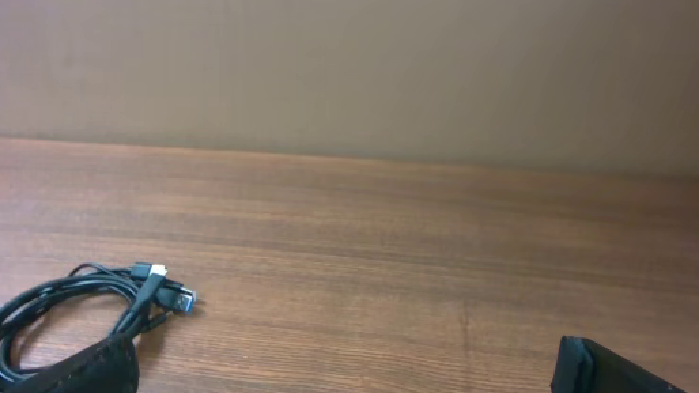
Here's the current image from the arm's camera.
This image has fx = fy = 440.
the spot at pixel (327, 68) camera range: 0.591 m
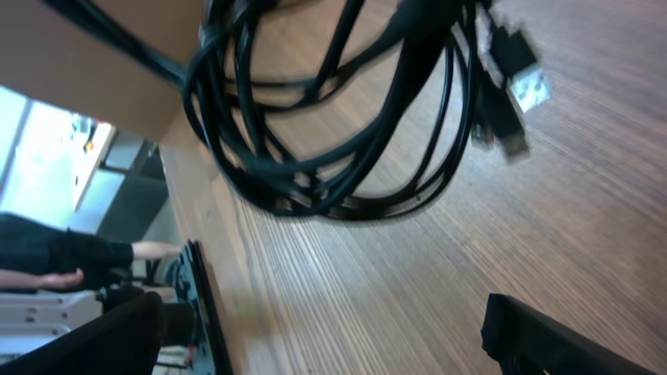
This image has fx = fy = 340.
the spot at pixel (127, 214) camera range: 2.704 m
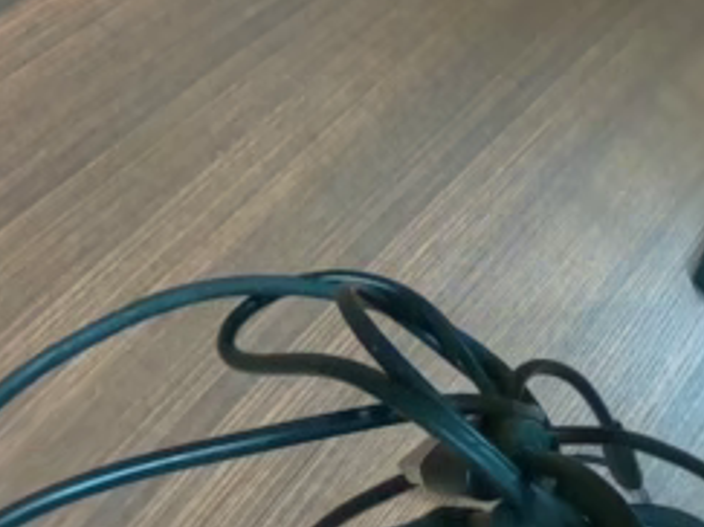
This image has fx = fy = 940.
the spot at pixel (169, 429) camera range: 0.400 m
